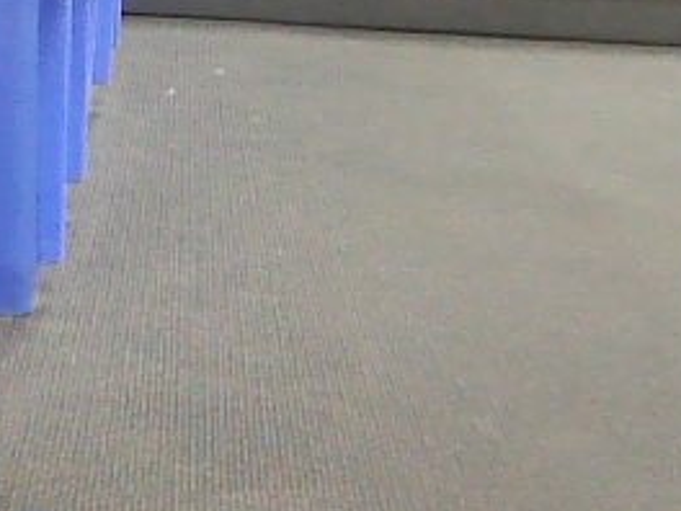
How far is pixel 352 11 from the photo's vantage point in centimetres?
104.5

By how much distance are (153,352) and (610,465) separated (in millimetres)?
163

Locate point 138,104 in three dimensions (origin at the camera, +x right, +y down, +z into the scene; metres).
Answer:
(-0.124, -0.093, 0.780)

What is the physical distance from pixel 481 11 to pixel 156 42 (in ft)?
0.898

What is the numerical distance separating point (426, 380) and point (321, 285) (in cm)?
9.0

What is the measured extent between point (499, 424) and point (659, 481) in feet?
0.178

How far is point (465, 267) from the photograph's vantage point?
58.8 cm

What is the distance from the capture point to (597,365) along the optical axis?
0.507 metres

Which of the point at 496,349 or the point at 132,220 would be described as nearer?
the point at 496,349

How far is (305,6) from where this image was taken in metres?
1.039

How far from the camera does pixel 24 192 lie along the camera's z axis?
1.528 feet

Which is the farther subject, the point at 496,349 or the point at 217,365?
the point at 496,349

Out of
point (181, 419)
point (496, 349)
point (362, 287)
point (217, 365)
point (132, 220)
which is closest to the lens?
point (181, 419)

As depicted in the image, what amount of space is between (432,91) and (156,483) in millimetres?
541

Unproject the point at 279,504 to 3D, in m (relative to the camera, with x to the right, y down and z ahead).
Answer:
(-0.018, 0.075, 0.382)

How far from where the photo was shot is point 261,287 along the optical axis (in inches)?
21.15

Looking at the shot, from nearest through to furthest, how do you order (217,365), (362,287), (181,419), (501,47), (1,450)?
(1,450), (181,419), (217,365), (362,287), (501,47)

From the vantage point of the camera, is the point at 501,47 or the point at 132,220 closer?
the point at 132,220

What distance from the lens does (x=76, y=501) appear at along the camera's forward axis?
0.368 meters

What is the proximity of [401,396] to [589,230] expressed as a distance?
0.225m

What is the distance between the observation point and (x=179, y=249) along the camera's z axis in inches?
22.33

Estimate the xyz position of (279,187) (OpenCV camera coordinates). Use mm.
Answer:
(-31, -35, 666)

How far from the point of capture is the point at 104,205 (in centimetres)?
61.0
